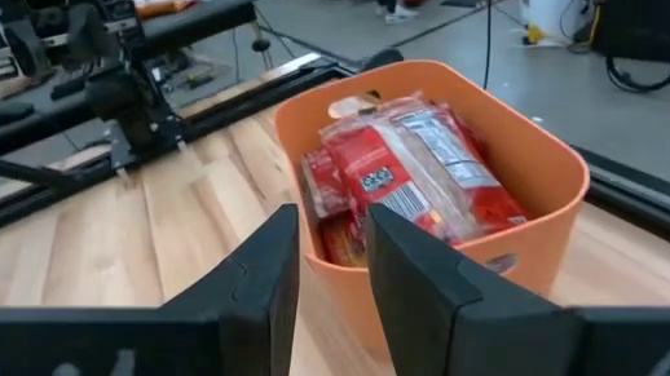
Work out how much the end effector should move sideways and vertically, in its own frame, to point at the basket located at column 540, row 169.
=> 15.8cm to the right, then 6.2cm down.
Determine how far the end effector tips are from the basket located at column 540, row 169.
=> Roughly 24.0cm.
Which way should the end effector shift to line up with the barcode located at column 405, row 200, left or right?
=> Right.
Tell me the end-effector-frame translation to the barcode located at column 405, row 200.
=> 6.6cm to the right, then 8.7cm down, then 17.2cm forward.
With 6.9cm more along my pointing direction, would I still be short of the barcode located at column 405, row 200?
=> Yep.
